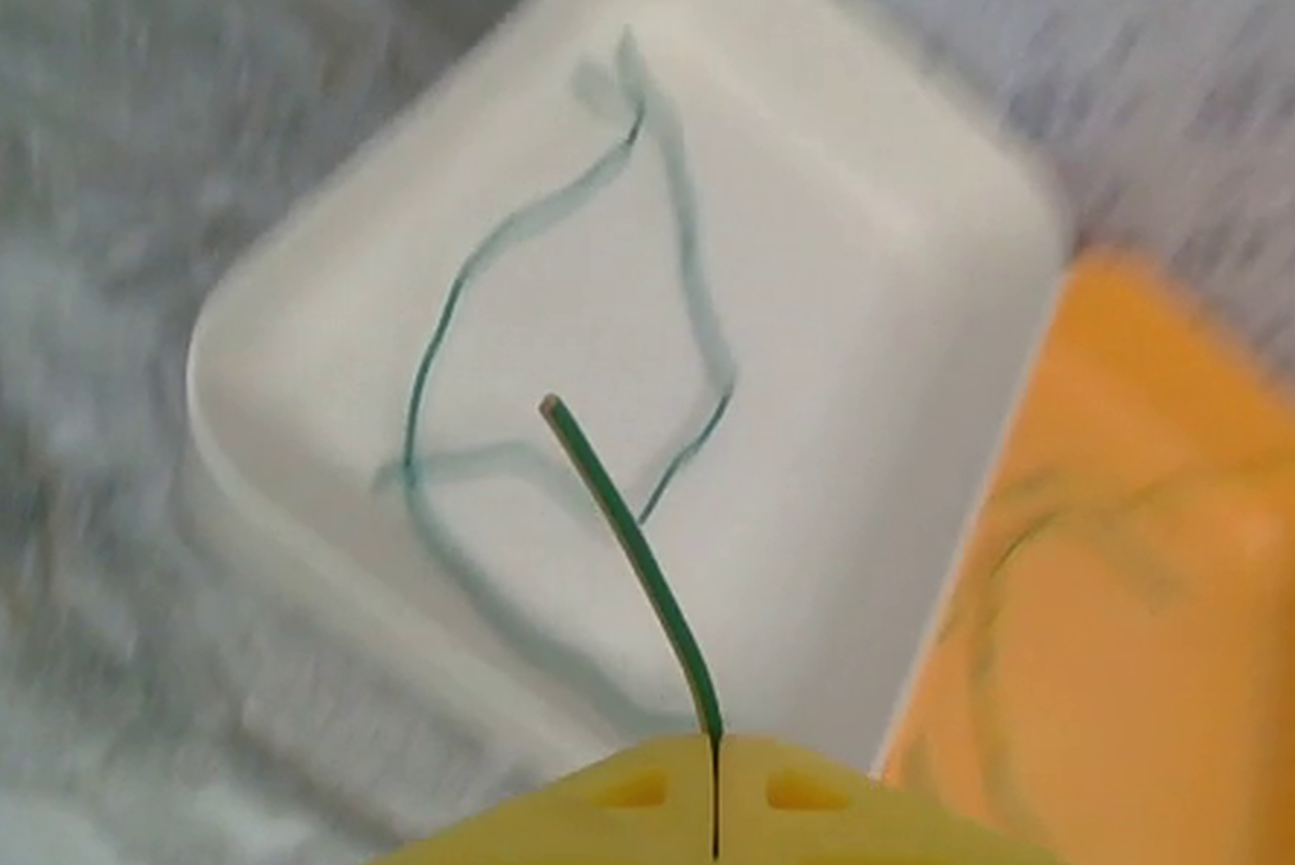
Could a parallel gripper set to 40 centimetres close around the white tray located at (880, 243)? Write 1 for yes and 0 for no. 1
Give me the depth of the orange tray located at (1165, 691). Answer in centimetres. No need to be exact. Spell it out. Fifty-five centimetres
